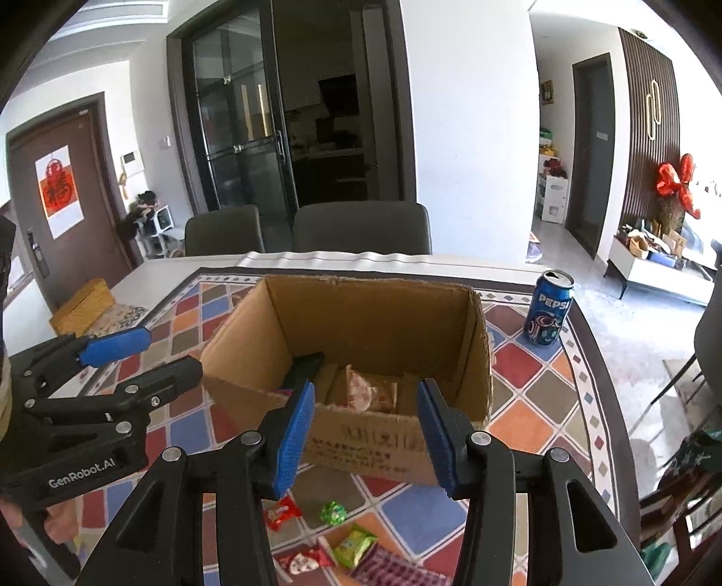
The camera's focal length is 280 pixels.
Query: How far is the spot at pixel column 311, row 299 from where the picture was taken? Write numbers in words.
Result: thirty-one centimetres
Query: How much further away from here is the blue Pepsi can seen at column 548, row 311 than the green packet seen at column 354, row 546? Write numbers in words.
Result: fifteen centimetres
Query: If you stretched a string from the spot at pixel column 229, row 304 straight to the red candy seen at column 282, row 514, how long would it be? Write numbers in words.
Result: forty-six centimetres
